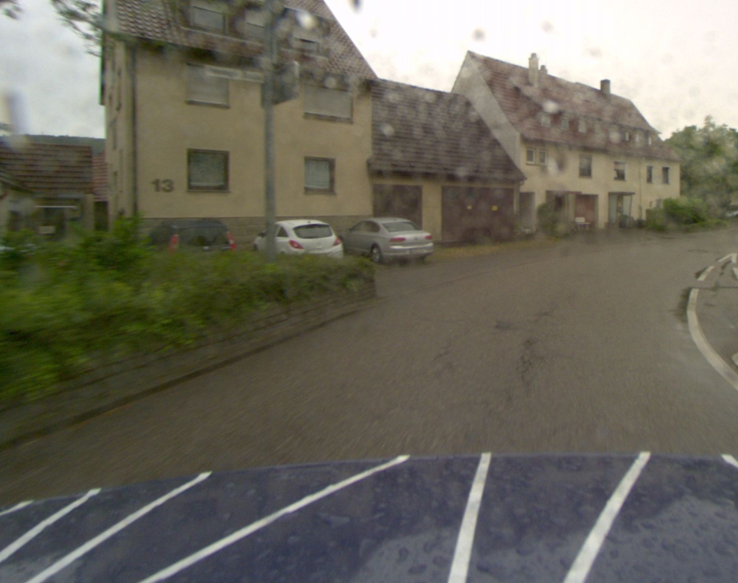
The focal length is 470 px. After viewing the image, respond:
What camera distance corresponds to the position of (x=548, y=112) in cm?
2457

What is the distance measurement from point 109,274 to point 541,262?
1120 centimetres

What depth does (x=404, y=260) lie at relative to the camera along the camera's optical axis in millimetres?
15039

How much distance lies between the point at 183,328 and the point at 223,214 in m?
12.6

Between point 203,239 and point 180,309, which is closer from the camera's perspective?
point 180,309

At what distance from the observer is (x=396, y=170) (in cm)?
1957

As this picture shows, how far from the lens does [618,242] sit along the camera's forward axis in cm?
2062

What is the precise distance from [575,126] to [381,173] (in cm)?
1475

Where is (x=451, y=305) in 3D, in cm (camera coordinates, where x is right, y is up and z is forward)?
(148, -27, 827)

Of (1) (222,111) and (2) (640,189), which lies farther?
(2) (640,189)

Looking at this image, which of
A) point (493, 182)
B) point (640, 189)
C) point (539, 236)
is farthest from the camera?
point (640, 189)

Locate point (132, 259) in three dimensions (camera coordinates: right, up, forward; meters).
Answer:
(-3.06, 0.50, 7.42)

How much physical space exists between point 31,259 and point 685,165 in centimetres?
4322

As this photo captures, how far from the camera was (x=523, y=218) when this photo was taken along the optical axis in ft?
81.8

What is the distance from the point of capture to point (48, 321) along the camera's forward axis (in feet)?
16.5

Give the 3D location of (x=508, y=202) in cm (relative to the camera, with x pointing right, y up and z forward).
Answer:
(725, 449, 2315)

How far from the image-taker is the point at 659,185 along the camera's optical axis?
2979cm

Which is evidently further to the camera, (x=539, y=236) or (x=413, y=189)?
(x=539, y=236)

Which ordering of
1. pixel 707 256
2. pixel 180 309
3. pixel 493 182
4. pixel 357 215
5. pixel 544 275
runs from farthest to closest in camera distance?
1. pixel 493 182
2. pixel 357 215
3. pixel 707 256
4. pixel 544 275
5. pixel 180 309

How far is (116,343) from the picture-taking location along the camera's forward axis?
499 centimetres

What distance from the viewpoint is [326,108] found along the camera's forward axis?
1829 centimetres

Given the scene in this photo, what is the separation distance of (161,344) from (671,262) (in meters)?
14.3

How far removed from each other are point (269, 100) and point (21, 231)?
1543 cm
